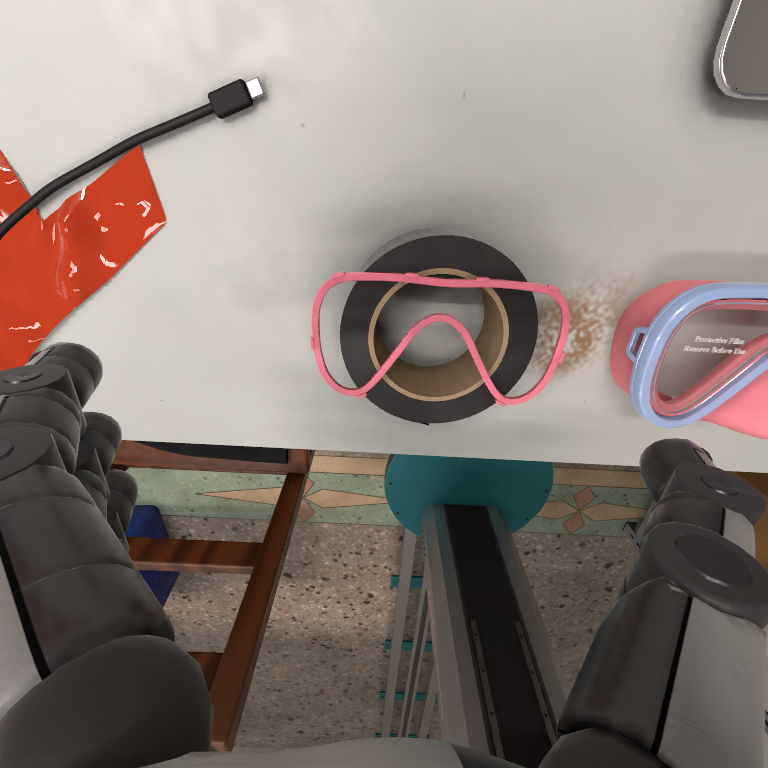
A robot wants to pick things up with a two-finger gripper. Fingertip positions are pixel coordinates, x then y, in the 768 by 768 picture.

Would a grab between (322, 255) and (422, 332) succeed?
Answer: Yes

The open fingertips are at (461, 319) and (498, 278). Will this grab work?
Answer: No

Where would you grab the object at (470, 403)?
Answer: [[445, 340], [517, 253]]

